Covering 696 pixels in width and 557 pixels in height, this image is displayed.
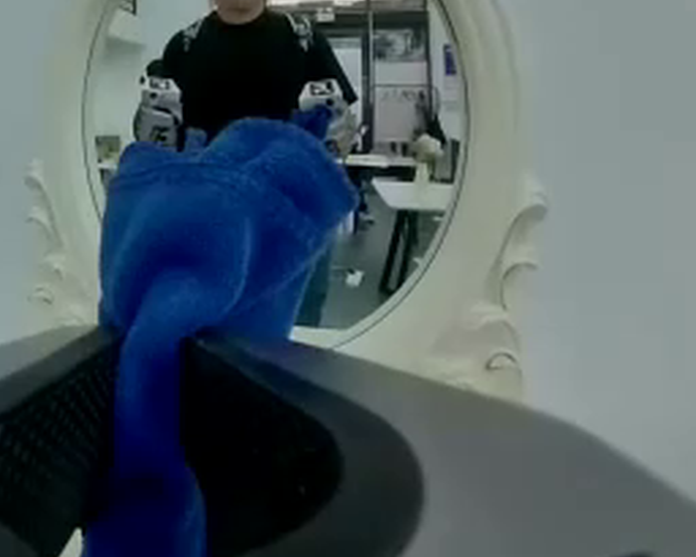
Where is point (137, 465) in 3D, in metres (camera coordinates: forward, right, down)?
(0.111, -0.054, 0.058)

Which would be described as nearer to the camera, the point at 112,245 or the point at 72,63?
the point at 112,245

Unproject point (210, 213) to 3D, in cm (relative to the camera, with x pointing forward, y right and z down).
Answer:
(9.8, -3.3, -1.5)

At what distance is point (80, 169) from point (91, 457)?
462mm

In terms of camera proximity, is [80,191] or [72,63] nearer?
[72,63]

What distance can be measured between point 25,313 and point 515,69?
2.299 ft

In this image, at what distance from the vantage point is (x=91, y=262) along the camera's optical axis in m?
0.459

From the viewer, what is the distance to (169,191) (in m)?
0.096

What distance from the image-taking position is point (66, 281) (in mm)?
478

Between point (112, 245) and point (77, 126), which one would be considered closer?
point (112, 245)

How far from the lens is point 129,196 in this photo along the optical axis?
98mm

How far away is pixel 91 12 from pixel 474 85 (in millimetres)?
448

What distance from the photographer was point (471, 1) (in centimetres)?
37.1

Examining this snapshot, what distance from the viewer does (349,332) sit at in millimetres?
546

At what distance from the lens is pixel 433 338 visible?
51.2cm

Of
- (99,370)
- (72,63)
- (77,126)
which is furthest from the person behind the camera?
(77,126)

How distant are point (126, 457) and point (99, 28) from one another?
0.495 metres

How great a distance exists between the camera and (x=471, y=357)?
0.528 metres

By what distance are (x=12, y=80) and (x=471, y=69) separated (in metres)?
0.608

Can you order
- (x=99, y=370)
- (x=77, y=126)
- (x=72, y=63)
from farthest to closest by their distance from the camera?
(x=77, y=126), (x=72, y=63), (x=99, y=370)

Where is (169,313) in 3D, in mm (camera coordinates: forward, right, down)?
(97, -42, 10)

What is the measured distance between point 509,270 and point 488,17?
0.837 feet

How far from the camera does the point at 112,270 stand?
9.7 cm
